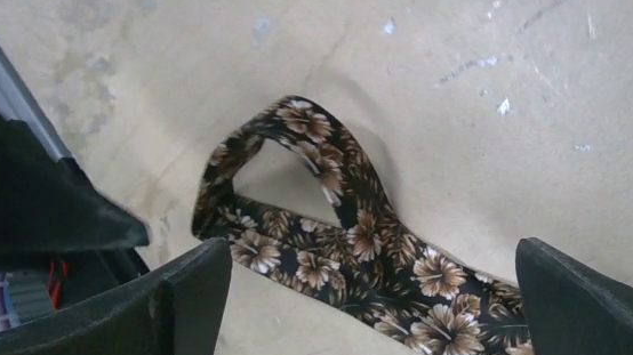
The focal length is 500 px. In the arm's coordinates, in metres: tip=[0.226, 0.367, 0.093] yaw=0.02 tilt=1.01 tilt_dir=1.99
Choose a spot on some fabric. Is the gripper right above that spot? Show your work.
Fabric: pixel (438, 285)
Going straight down, the gripper lands at: (474, 232)
Error right in the image ≈ -0.014 m
Error up in the image ≈ -0.025 m
Image right, in the arm's axes = (cos(yaw), sin(yaw)) = (cos(0.02), sin(0.02)) = (1.000, 0.020)
Image up, in the arm's axes = (-sin(yaw), cos(yaw)) = (-0.020, 1.000)
Move = error right × image right + error up × image up = -0.014 × (1.000, 0.020) + (-0.025) × (-0.020, 1.000) = (-0.013, -0.025) m
Target = tip + move = (0.226, 0.367) + (-0.013, -0.025) = (0.213, 0.342) m
Distance to move = √((-0.013)² + (-0.025)²) = 0.028 m
Lined up (within 0.02 m)? 0.028 ≥ 0.02, so no
